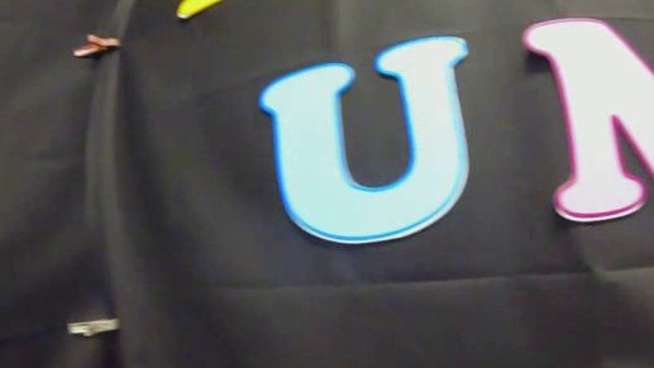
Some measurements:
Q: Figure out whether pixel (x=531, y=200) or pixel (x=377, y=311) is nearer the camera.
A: Pixel (x=531, y=200).
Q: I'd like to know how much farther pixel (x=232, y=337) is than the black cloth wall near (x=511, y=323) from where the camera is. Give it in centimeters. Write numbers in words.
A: Twenty-one centimetres.
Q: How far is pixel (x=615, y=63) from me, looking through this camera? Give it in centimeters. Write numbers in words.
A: Forty-four centimetres.
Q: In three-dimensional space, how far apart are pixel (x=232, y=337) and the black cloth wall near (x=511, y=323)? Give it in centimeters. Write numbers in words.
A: Forty-seven centimetres.
